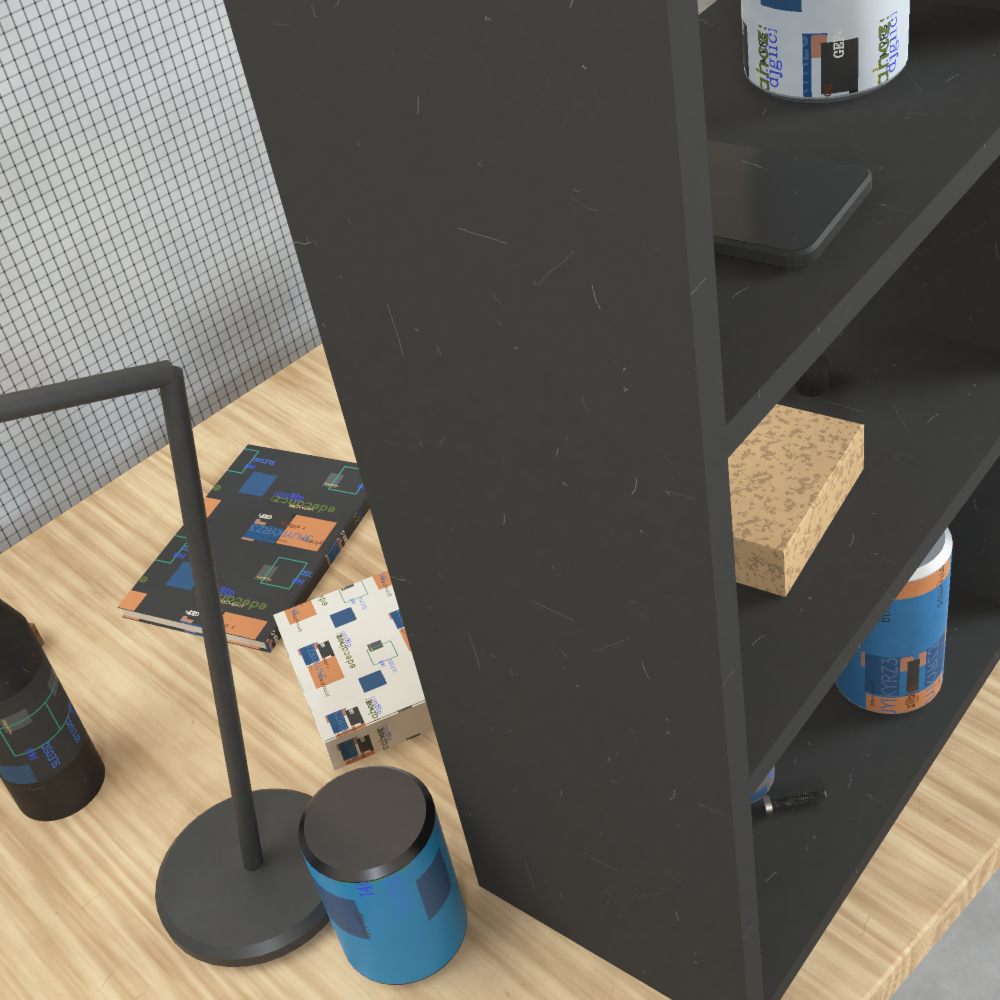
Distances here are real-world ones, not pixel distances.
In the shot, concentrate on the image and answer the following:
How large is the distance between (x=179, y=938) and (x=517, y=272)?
1.705ft

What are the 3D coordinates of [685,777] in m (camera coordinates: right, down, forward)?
(0.080, 0.120, 0.629)

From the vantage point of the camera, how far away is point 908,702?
87.2 centimetres

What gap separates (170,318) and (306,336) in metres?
0.16

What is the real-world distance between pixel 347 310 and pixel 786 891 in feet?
1.42

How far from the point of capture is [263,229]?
1317mm

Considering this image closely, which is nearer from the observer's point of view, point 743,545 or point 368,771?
point 743,545

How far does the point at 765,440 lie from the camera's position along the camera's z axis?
742 mm

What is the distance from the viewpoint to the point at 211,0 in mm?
1187

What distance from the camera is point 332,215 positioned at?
53.7 cm

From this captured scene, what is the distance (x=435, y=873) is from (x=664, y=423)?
0.37 m

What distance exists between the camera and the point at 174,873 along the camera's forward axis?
874 mm

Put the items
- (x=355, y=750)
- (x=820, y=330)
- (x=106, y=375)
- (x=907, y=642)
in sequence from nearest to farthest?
(x=820, y=330) → (x=106, y=375) → (x=907, y=642) → (x=355, y=750)

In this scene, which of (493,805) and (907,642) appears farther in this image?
(907,642)

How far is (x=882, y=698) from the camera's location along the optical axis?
87.1cm

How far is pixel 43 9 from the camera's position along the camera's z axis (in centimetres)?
109.0

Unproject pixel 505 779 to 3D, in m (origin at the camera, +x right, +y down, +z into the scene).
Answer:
(0.003, 0.143, 0.744)
